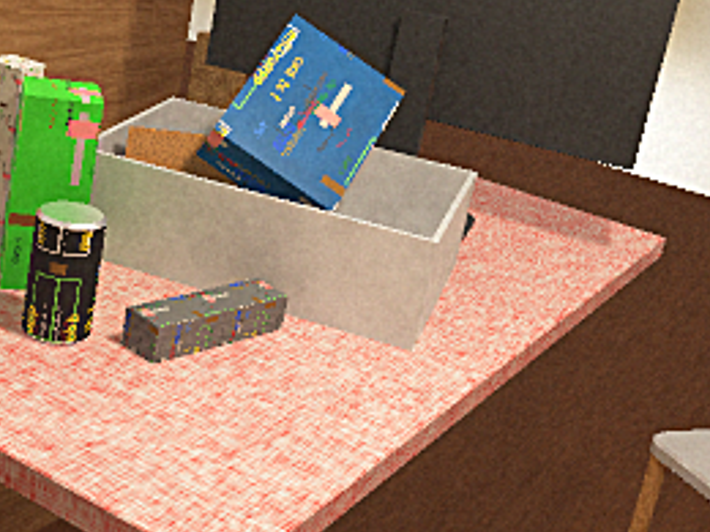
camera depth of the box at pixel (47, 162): 1.2 m
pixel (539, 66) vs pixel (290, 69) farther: pixel (539, 66)
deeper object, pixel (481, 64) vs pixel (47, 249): pixel (481, 64)
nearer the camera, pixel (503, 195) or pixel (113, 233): pixel (113, 233)
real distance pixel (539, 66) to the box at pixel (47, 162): 0.7 m
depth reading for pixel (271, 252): 1.3 m
